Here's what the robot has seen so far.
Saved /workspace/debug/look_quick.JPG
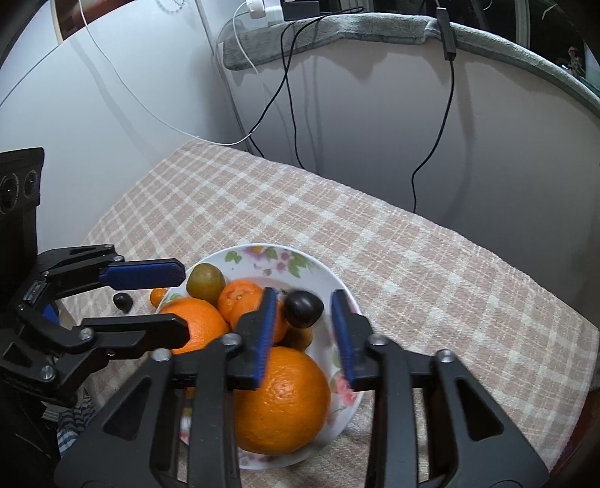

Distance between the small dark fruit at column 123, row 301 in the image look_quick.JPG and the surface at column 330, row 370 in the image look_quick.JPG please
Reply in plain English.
Straight line: 23.9 cm.

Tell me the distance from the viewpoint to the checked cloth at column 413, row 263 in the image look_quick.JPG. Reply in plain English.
The camera is 19.2 cm from the checked cloth at column 413, row 263 in the image look_quick.JPG.

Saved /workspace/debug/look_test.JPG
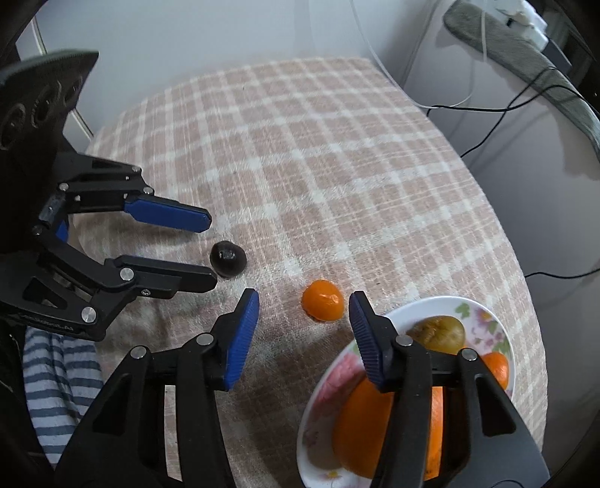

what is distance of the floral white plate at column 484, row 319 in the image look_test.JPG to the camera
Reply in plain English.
The depth is 12.2 cm.

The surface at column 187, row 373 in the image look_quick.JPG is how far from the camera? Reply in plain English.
Somewhere near 6.2 cm.

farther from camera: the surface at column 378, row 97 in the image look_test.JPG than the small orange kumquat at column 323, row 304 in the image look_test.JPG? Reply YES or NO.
YES.

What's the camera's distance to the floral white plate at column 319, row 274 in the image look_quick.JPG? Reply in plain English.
Maybe 17.0 cm.

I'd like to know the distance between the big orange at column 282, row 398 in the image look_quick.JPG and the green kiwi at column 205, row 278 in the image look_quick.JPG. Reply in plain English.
10.9 cm or so.

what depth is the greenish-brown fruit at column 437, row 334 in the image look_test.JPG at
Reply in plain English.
Its depth is about 10.4 cm.

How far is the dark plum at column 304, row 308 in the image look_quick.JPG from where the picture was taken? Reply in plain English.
I'd estimate 12.0 cm.

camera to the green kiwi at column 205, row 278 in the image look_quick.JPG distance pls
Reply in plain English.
Roughly 16.6 cm.

